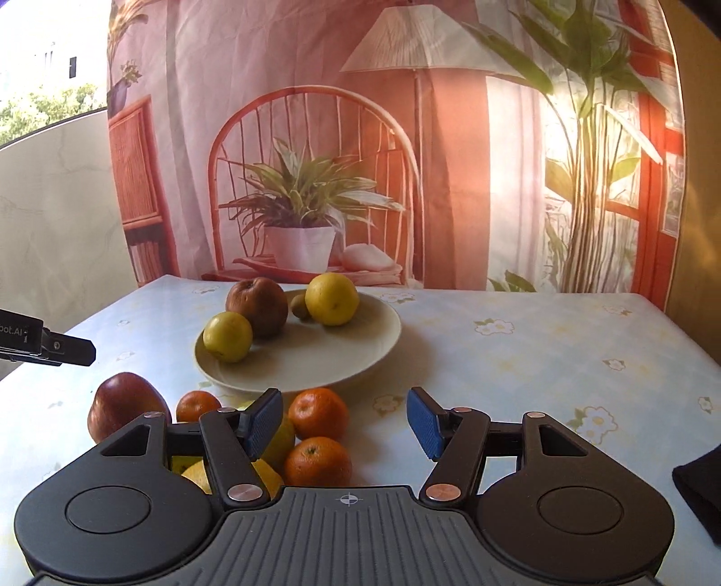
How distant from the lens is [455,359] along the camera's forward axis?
0.947 ft

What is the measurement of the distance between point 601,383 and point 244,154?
2.039ft

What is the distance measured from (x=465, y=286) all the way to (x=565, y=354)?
0.960 ft

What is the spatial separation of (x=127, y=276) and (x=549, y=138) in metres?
1.148

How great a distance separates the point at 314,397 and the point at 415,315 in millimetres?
200

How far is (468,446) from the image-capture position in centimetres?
7.4

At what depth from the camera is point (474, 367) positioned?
275 mm

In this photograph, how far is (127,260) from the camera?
90.0cm

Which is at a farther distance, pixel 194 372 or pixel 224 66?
pixel 224 66

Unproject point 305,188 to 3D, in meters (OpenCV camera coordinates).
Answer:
(-0.069, -0.215, 0.539)

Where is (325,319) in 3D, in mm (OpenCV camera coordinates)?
(-21, 4, 338)

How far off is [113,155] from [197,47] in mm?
352

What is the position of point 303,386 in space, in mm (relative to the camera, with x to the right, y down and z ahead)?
(-34, 57, 265)

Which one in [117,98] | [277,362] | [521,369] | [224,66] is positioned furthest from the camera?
[117,98]

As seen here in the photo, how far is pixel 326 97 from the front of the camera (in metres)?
0.456

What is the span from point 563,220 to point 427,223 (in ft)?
0.744

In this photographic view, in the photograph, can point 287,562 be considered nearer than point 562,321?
Yes

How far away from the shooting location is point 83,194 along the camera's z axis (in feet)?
2.431

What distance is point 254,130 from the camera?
51.4cm

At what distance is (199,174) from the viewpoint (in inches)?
23.09

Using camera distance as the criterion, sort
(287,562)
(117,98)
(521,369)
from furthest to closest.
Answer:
(117,98)
(521,369)
(287,562)

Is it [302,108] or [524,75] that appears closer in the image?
[524,75]

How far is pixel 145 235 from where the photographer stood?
2.269ft
